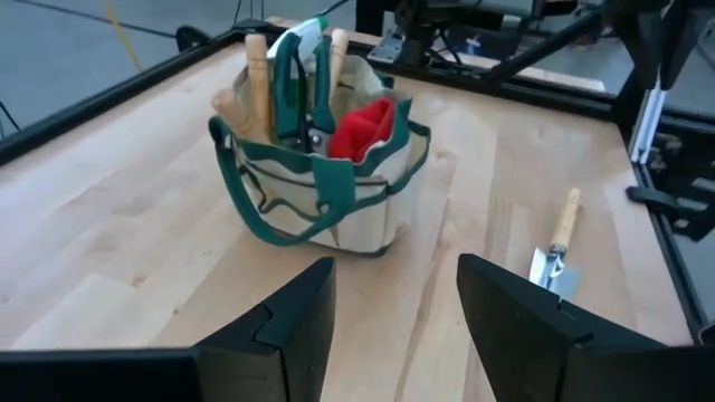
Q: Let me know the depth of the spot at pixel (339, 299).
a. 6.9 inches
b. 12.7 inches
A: b
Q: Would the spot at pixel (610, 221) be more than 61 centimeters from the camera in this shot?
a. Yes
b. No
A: b
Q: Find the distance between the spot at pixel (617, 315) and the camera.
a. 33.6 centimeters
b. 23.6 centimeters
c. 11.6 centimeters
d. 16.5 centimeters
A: a
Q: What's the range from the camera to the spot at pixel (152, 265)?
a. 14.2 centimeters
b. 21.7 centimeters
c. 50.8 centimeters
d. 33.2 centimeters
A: d
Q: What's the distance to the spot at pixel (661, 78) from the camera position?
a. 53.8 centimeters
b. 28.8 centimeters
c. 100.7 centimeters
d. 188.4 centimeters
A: a
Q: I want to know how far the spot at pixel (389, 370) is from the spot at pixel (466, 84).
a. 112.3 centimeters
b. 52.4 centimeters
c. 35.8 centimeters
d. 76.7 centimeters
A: b
